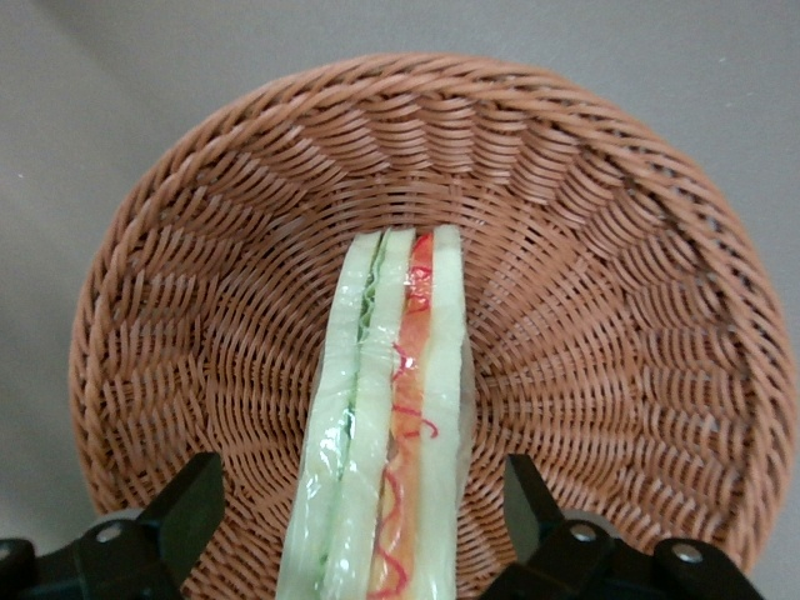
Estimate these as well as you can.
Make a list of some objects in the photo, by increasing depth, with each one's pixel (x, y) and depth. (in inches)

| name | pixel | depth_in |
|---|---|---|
| wrapped sandwich | [385, 460] | 5.9 |
| brown wicker basket | [628, 333] | 8.8 |

